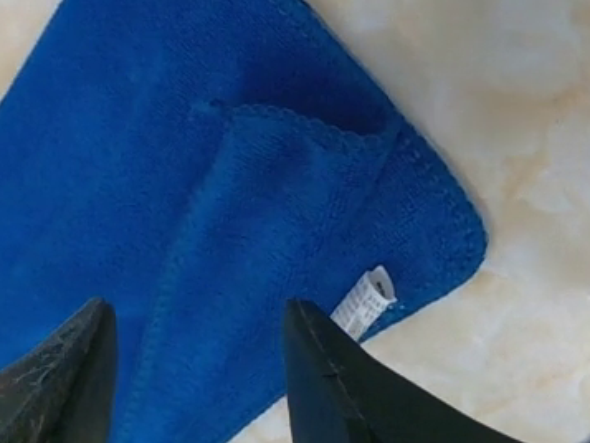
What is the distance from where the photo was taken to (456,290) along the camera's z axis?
0.19 metres

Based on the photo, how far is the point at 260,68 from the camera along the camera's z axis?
0.19 m

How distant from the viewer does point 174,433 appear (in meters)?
0.24

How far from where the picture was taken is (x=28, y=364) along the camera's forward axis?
103 mm

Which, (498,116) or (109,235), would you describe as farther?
(109,235)

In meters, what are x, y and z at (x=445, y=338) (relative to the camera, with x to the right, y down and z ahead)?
(0.039, 0.031, 0.194)

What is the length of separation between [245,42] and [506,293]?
0.09 meters

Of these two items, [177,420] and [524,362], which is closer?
[524,362]

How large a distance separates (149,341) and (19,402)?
5.81 inches

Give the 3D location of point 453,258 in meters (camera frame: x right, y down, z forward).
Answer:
(0.039, 0.009, 0.182)

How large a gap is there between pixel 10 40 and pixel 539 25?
0.542 ft

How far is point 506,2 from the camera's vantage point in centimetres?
16.2

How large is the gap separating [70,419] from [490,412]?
0.13 metres

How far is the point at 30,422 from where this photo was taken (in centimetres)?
8.1

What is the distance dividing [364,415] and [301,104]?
112mm

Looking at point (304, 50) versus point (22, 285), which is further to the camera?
point (22, 285)

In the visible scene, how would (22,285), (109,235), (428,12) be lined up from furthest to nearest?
1. (22,285)
2. (109,235)
3. (428,12)

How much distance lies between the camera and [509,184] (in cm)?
17.4

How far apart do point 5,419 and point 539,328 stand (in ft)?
0.45

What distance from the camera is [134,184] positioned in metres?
0.22

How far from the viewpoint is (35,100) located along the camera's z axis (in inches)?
8.86

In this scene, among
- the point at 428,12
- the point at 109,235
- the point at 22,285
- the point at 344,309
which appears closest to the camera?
the point at 428,12

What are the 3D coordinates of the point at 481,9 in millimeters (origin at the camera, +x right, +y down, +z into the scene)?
(42, -48, 165)
